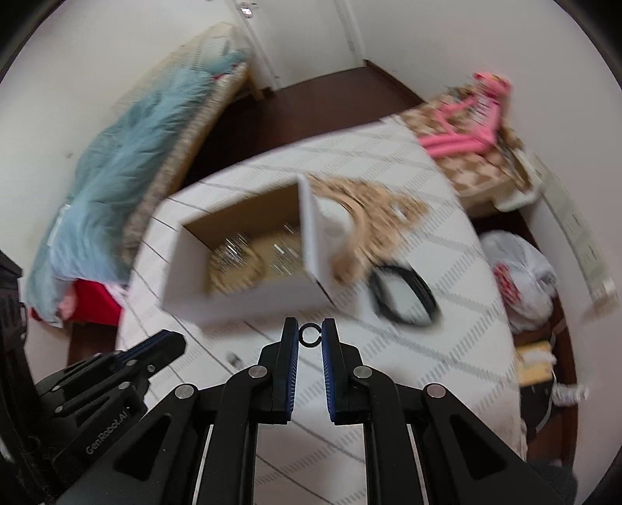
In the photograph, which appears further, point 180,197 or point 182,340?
point 180,197

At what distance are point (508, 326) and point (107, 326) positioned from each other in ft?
5.390

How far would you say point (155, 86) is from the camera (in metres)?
1.352

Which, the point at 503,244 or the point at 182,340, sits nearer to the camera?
the point at 182,340

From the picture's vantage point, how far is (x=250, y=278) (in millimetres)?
284

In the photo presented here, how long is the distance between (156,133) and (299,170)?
2.165 feet

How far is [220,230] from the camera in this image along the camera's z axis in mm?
300

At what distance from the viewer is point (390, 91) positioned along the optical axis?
128.3cm

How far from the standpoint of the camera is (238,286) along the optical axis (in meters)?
0.286

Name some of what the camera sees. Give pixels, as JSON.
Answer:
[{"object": "black ring", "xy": [310, 335]}]

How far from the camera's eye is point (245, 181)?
40.0cm

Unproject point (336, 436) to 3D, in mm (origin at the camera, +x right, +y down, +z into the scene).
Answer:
(25, 155, 174)

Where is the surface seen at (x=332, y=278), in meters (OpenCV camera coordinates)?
(0.025, 0.015, 0.254)

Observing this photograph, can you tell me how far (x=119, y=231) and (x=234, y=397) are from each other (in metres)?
0.627

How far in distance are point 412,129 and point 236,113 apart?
73.85 inches

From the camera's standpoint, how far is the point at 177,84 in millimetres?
1024

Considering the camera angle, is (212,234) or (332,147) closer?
(212,234)

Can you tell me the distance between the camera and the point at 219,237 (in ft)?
1.020
